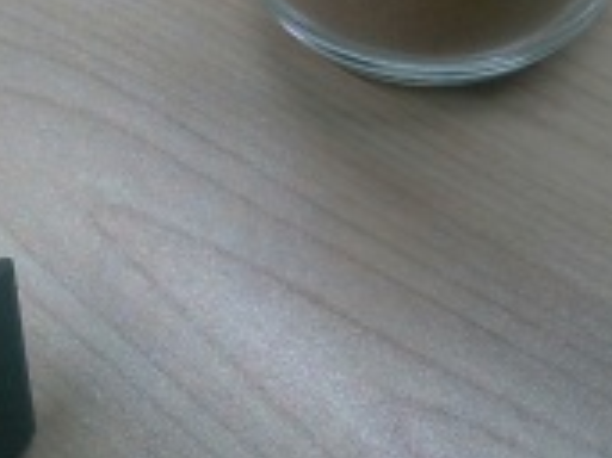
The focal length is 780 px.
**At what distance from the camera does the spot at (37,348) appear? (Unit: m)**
Depth: 0.088 m.

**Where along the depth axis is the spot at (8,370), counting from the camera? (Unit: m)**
I'd say 0.069 m.

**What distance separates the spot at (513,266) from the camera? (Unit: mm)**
89 mm, roughly.

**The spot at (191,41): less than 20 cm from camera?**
Yep.

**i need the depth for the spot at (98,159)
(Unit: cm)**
It's about 9.8 cm away.

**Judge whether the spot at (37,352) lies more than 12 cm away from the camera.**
Nope.

